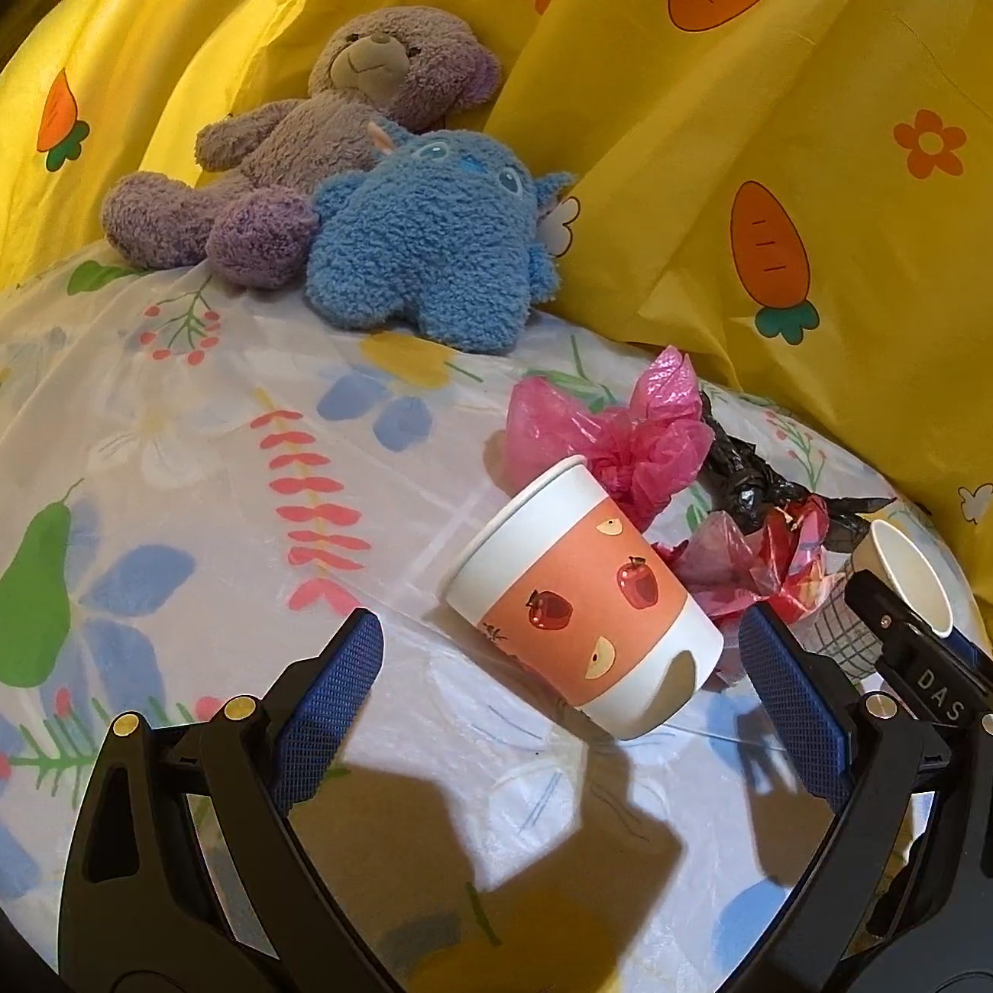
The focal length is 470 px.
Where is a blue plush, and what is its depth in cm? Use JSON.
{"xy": [430, 237], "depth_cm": 27.2}
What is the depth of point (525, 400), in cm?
21.4
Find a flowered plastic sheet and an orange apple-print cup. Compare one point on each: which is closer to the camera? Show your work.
Flowered plastic sheet: at (185, 459), depth: about 16.1 cm
Orange apple-print cup: at (590, 604), depth: about 13.1 cm
Comparison: 13.1 < 16.1
Closer to the camera: orange apple-print cup
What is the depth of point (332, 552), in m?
0.17
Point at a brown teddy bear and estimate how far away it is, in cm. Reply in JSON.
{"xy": [323, 138], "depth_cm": 29.2}
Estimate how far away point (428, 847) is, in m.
0.10
